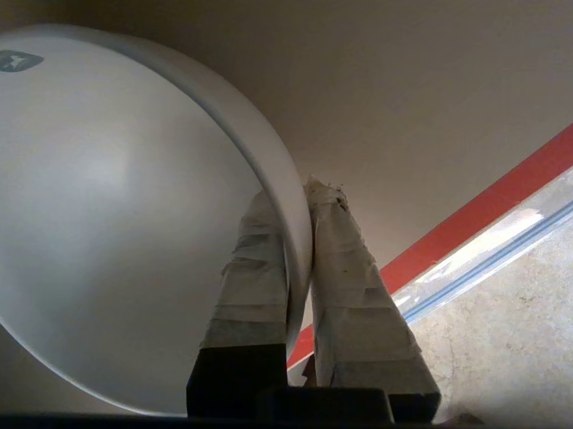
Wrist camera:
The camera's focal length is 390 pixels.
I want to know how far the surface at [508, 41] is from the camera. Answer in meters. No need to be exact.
0.11 m

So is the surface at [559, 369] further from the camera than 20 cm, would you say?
yes

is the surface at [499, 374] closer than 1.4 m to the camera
yes

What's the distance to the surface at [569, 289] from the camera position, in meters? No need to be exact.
0.55 m

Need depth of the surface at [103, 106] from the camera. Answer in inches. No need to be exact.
5 in

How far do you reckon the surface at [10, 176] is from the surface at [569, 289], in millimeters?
654 mm

